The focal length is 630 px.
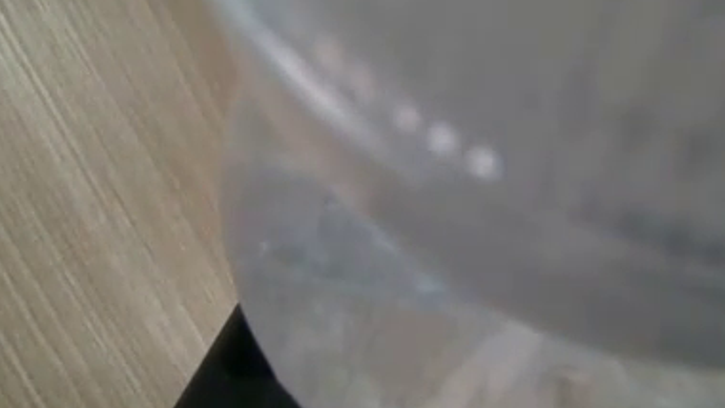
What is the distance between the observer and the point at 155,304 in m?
0.33

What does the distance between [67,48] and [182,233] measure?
4.45 inches

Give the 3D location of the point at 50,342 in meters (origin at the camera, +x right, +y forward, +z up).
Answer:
(-0.140, 0.301, -0.063)

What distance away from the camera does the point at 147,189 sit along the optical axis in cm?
34.3

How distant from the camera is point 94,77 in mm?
350

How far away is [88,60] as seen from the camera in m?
0.35

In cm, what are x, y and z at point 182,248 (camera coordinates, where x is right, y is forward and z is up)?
(-9.3, 34.1, -2.4)

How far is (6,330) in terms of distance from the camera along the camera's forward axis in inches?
11.64

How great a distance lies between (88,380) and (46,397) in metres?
0.02

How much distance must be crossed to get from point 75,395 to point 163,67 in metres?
0.18

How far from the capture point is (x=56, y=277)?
12.24 inches

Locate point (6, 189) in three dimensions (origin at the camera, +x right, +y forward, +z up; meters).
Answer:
(-0.164, 0.313, 0.006)

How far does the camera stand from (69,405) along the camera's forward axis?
0.30m

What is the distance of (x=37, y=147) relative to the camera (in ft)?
1.07

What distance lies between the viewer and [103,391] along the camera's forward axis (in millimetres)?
305
